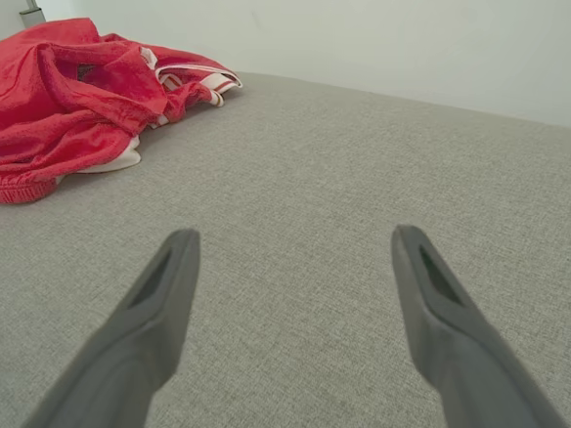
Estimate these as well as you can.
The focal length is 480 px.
- Which is farther out, the surface at <252, 408> or the surface at <495, 8>? Return JSON.
- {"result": "surface at <495, 8>"}
- Of the surface at <539, 235> and the surface at <555, 154>, which sits deeper in the scene? Return JSON.
- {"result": "surface at <555, 154>"}
- distance the surface at <252, 408> and the surface at <555, 154>
Answer in inches. Return JSON.
- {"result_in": 10.3}
- How far back from the lens is the surface at <46, 194>, in inches? Return JSON.
- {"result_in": 15.4}
- Give the depth of the surface at <91, 313> relative to the camera. Answer in inches. Return JSON.
- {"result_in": 10.7}
- The surface at <197, 181> is less than 9 inches from camera, true? Return JSON.
- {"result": false}
